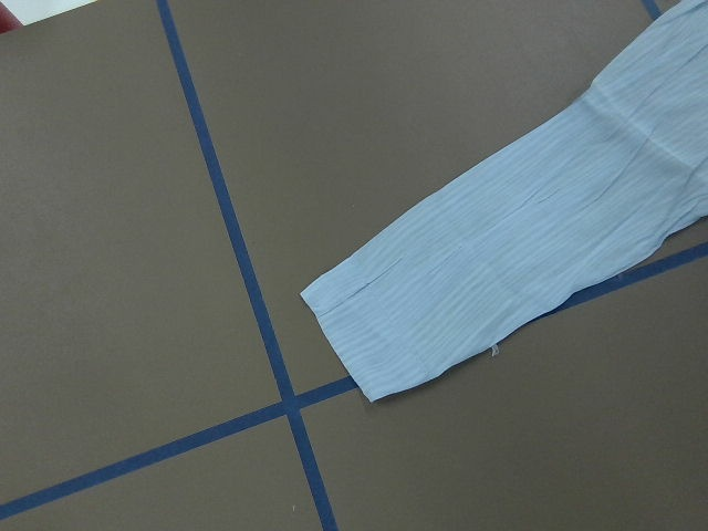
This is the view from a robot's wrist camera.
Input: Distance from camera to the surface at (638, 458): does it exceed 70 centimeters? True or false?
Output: False.
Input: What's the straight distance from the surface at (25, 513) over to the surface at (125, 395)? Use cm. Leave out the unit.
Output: 10.8
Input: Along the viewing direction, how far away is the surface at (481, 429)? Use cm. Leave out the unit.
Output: 37.2
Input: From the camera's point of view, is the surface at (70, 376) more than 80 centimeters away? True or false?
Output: False.
